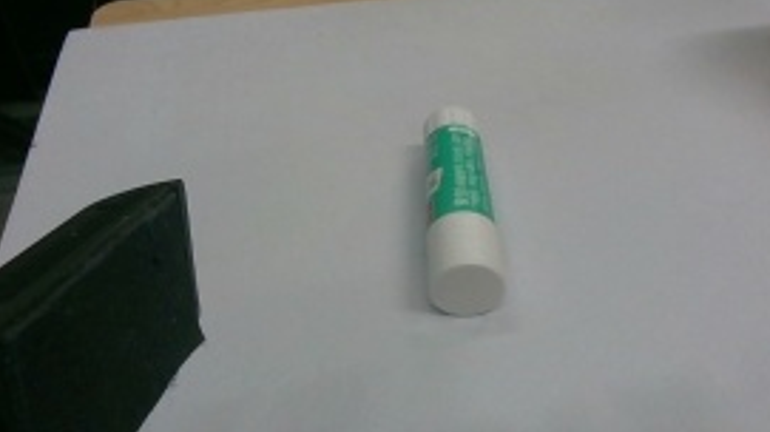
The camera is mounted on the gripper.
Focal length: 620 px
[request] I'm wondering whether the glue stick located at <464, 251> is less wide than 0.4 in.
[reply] No.
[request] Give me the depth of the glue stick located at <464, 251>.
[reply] Around 8.0 in.
